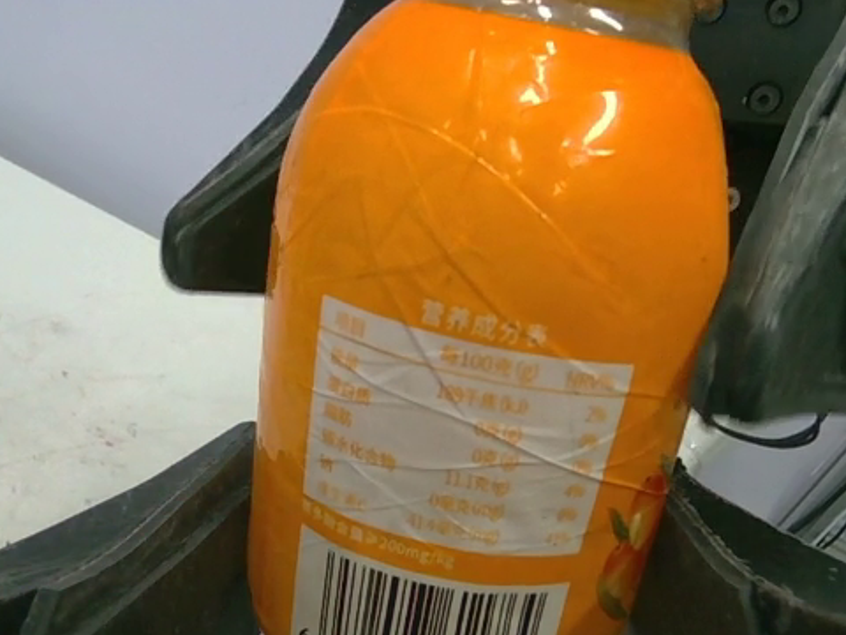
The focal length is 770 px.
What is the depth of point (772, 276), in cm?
8.7
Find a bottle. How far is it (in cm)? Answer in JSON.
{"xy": [503, 230], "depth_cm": 7.9}
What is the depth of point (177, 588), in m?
0.094
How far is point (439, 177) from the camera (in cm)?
8.0
